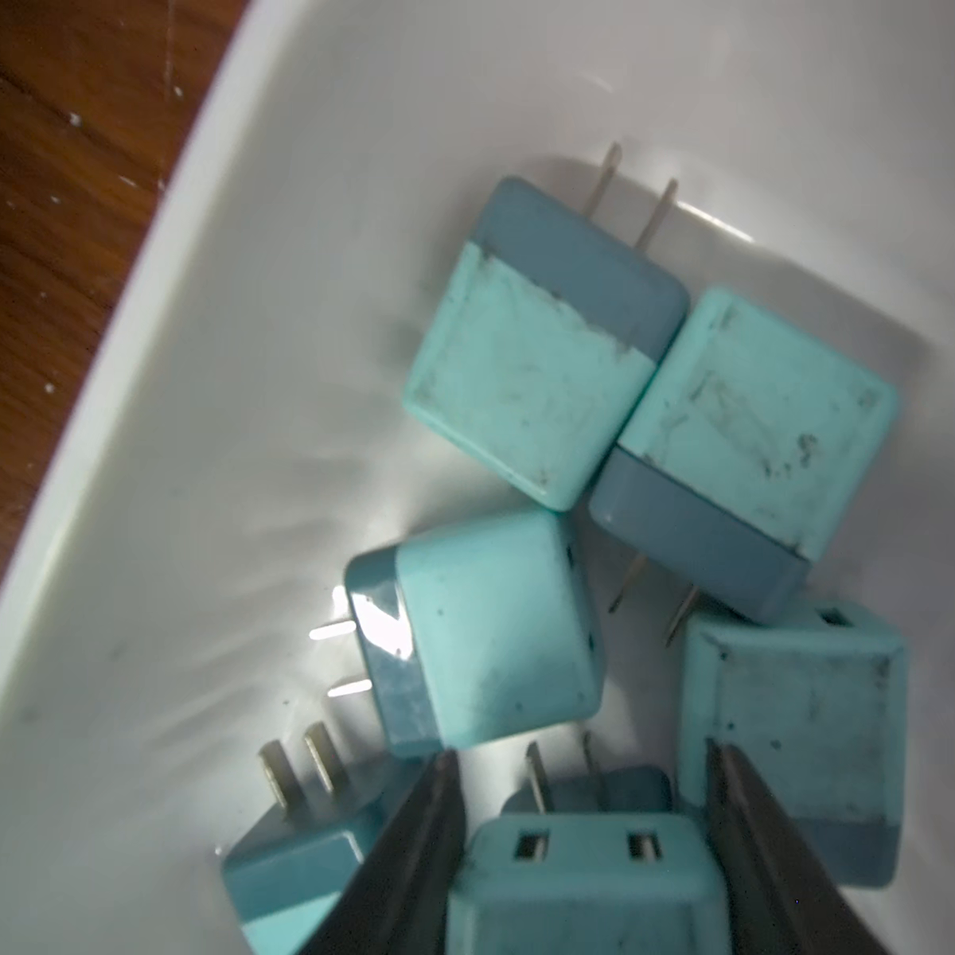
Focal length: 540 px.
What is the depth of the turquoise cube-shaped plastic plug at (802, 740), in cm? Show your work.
Physical span ≈ 3.8 cm
Opposite edges: (679, 733), (905, 746)
Span in the image = √((905 - 679)² + (746 - 733)²) = 226 px
Distance = focal length × physical span / span in the image = 540 × 3.8 / 226 = 9.1 cm
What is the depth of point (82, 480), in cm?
6.6
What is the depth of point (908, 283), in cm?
11.1
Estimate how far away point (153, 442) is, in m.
0.071
